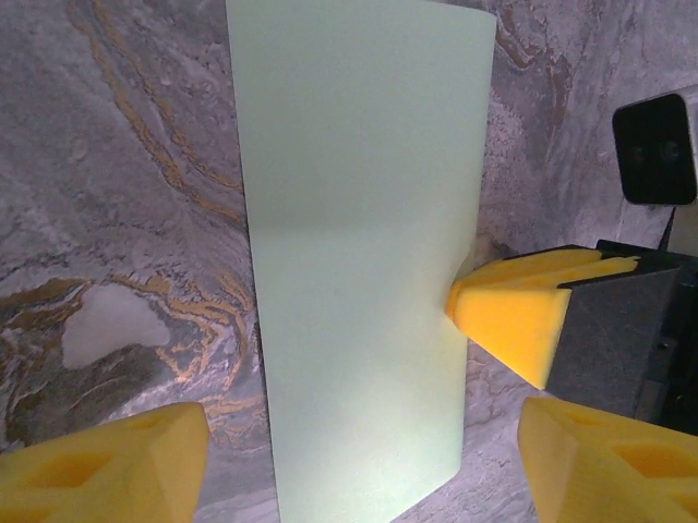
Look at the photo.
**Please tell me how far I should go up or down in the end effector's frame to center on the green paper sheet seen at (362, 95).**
6.2 cm up

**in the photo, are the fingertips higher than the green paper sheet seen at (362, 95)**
No

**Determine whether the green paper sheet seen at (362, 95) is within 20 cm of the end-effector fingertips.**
Yes

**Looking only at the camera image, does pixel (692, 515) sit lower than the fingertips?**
Yes

